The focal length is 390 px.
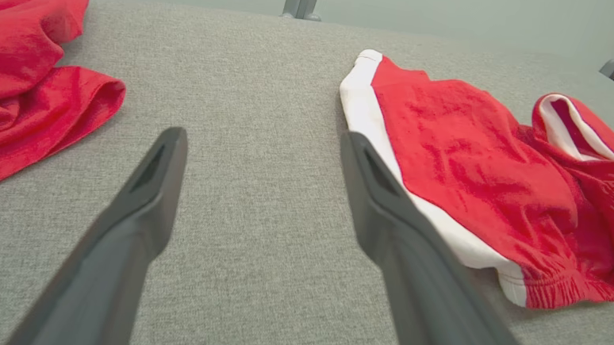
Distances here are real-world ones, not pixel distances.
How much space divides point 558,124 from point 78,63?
35.6cm

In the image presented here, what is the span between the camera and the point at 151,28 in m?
0.325

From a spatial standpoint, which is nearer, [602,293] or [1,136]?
[1,136]

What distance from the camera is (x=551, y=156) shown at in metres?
0.301

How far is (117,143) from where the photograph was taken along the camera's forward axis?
222 mm

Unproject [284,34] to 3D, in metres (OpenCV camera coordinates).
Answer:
(-0.022, -0.142, 0.389)

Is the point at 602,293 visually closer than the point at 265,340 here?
No

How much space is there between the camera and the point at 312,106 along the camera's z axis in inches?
12.09

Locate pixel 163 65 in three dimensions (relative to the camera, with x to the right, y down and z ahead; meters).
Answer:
(-0.113, -0.084, 0.288)

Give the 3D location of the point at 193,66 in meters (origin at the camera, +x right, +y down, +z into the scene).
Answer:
(-0.091, -0.086, 0.300)

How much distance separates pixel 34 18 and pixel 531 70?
0.531 meters

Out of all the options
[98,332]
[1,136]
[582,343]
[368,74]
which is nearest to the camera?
[98,332]

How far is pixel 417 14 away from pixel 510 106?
1.734 feet

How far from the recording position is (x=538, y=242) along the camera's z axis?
0.856ft

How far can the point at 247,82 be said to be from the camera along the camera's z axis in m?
0.304

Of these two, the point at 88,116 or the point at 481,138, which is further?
the point at 481,138

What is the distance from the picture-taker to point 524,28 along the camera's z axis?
0.963m

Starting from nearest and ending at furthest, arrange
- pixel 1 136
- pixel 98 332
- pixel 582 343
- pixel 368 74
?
pixel 98 332
pixel 1 136
pixel 582 343
pixel 368 74

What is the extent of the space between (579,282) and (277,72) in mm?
245

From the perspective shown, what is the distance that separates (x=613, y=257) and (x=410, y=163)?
0.449ft

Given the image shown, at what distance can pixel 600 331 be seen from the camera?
0.254 m

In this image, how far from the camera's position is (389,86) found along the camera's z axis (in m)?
0.306

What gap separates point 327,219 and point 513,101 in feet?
0.944
